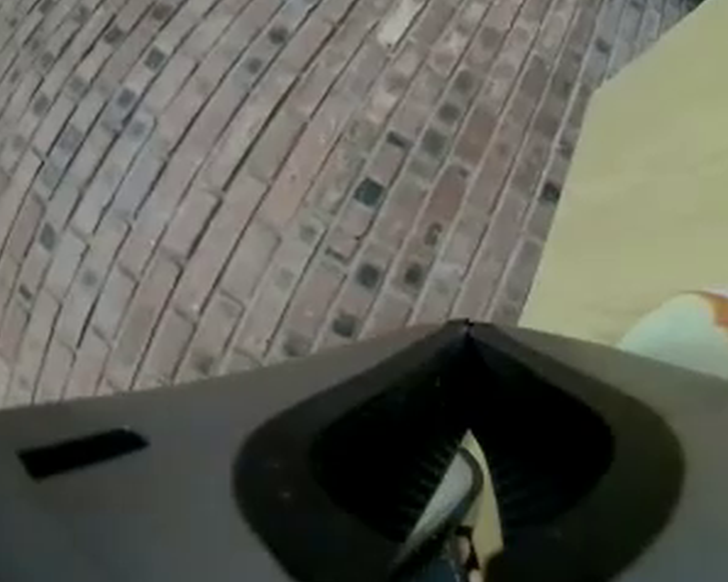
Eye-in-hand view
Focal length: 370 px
Looking through the camera, point [179, 209] is about 0.613 m away.
As for point [565, 262] and point [247, 226], the farther away is point [247, 226].
The picture puts point [189, 86] at a depth of 0.592 m.
The z-distance from the camera to point [326, 204] is 0.609 m.
In camera coordinates, point [389, 160] has a depth of 0.601 m.
The distance from the camera to point [360, 260] is 0.617 m.
As the crow flies, point [179, 209] to point [565, 262] is 0.589 m.
The 3D distance between point [389, 160] and point [360, 260] comes to 0.174 m.
